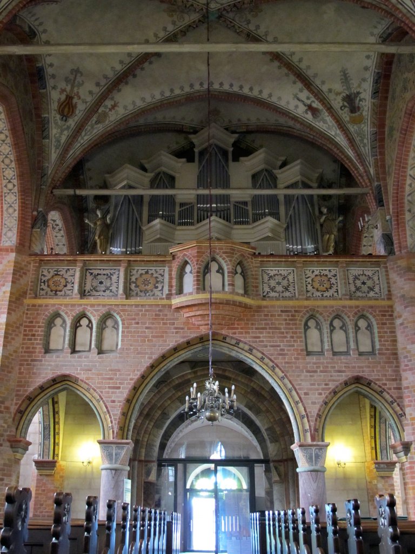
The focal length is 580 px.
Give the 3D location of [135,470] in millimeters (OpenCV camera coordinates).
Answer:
(-2105, 5694, 16938)

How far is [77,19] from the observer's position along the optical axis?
1398 cm

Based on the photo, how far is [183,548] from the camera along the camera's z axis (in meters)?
19.8

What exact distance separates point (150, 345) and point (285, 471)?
21.1 feet

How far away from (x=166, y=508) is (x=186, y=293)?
9.01 m

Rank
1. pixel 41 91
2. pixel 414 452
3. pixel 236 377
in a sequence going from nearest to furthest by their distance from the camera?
pixel 414 452
pixel 41 91
pixel 236 377

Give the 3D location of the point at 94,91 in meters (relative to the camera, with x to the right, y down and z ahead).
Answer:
(-3.03, -4.97, 15.43)

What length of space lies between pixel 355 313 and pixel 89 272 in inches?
259

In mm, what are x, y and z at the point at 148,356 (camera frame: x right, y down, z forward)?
(-1361, 1838, 13375)

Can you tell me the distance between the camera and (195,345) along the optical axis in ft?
45.0

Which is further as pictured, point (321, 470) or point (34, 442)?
point (34, 442)

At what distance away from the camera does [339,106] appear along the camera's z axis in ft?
50.2

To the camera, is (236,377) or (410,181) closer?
(410,181)

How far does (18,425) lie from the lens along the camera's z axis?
1277cm

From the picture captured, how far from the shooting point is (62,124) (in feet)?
50.4

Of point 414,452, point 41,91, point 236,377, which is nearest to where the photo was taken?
point 414,452

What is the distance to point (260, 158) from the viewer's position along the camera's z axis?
57.9 ft

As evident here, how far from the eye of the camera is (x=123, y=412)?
1295 centimetres

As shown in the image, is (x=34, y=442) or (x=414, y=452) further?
(x=34, y=442)

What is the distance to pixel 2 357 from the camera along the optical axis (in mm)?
12875

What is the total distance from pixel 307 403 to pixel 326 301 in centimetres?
249

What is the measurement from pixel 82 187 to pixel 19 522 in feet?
49.4

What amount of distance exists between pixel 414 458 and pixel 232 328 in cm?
488
